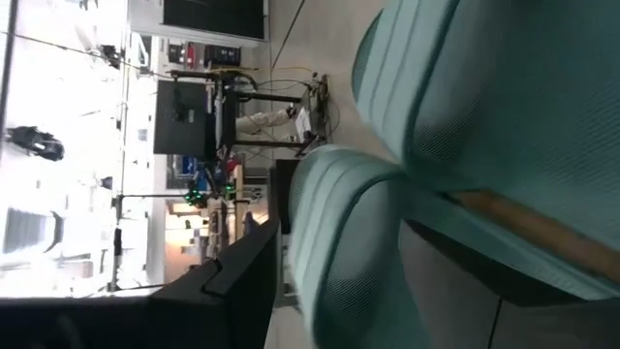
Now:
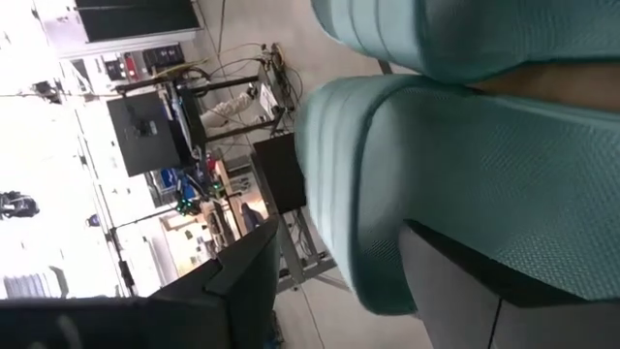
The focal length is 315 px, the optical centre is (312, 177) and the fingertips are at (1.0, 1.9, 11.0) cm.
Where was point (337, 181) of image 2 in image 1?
[318, 240]
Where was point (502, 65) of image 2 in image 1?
[463, 185]
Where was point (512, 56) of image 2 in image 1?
[472, 182]
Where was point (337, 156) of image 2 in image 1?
[324, 219]
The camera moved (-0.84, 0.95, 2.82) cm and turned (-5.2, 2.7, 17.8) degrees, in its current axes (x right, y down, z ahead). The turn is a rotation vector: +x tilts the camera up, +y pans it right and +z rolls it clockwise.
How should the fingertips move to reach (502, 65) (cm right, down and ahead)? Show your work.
In image 1: (463, 185)
Lens distortion: small
With the camera's turn undone = (463, 185) rotated by (5.2, -2.7, -17.8) degrees = (437, 113)
Parallax in x = 437 − 502 = -65 px
Pixels from centre = 437 − 312 = 125 px
Depth = (focal length × move right − pixels from centre × move ahead) / parallax = (315 × (-0.84) − 125 × 2.82) / (-65) = (-264.6 − 352.5) / (-65) = -617.1 / (-65) = 9.5 cm
Right of the camera = (x − centre x) × depth / focal length = (502 − 312) × 9.5 / 315 = 5.7 cm
Down from the camera = (y − centre y) × depth / focal length = (65 − 177) × 9.5 / 315 = -3.4 cm
From the fingertips = (right, down, depth) − fingertips = (5.7, -3.4, 9.5) − (1.0, 1.9, 11.0) = (4.7, -5.3, -1.5) cm
Between the fingers? no
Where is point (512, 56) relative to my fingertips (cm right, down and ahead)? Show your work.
In image 1: (472, 182)
Lens distortion: small
With the camera's turn undone = (472, 182) rotated by (5.2, -2.7, -17.8) degrees = (445, 108)
Parallax in x = 445 − 512 = -67 px
Pixels from centre = 445 − 312 = 133 px
Depth = (focal length × move right − pixels from centre × move ahead) / parallax = (315 × (-0.84) − 133 × 2.82) / (-67) = (-264.6 − 375.06) / (-67) = -639.66 / (-67) = 9.5 cm
Right of the camera = (x − centre x) × depth / focal length = (512 − 312) × 9.5 / 315 = 6.0 cm
Down from the camera = (y − centre y) × depth / focal length = (56 − 177) × 9.5 / 315 = -3.6 cm
From the fingertips = (right, down, depth) − fingertips = (6.0, -3.6, 9.5) − (1.0, 1.9, 11.0) = (5.0, -5.5, -1.5) cm
Between the fingers? no
